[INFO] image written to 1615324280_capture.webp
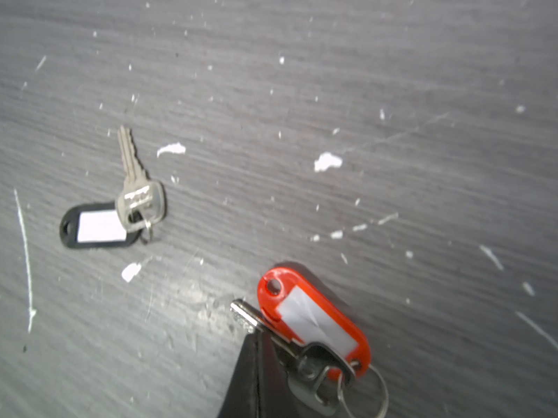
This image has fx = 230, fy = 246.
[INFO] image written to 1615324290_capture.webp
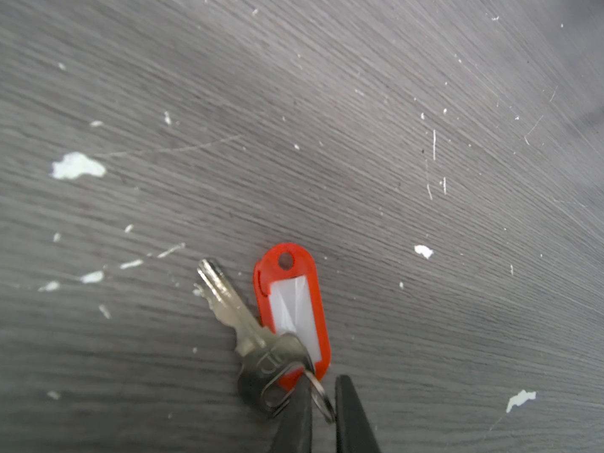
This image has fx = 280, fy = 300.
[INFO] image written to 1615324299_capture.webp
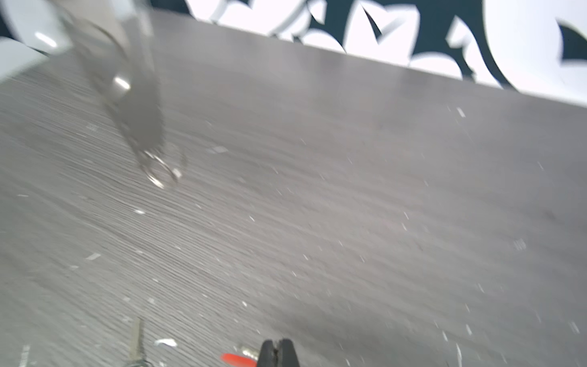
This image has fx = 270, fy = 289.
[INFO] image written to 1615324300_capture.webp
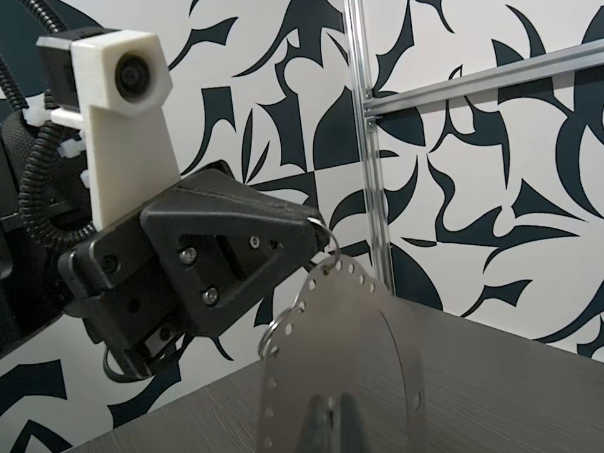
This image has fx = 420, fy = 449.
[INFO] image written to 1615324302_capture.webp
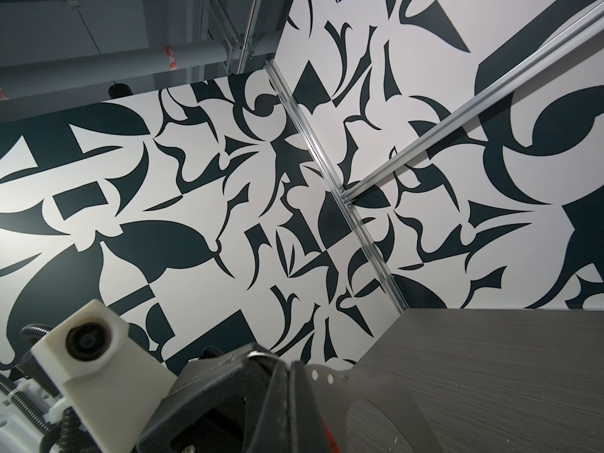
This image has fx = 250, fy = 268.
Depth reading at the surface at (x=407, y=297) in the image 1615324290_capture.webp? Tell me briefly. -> Close to 12.5 centimeters.
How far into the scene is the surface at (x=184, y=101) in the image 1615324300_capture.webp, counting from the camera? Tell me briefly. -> Somewhere near 71.3 centimeters.
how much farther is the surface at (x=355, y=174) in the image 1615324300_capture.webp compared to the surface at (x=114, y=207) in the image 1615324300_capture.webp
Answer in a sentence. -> Depth difference is 71.6 centimeters.
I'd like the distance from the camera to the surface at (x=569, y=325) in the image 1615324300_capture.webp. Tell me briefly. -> About 62.4 centimeters from the camera.
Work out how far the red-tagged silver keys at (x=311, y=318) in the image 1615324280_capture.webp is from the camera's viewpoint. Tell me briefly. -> Estimated at 8.6 centimeters.
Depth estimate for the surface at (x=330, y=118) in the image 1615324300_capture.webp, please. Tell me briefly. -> About 86.6 centimeters from the camera.
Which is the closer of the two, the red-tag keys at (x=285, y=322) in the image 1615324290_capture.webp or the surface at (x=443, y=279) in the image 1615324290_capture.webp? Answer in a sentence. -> The red-tag keys at (x=285, y=322) in the image 1615324290_capture.webp sits closer.
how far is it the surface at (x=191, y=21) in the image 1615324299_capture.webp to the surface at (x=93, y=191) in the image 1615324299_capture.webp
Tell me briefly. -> About 49.6 centimeters apart.
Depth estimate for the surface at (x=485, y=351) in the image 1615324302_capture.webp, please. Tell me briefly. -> 51.3 centimeters from the camera.
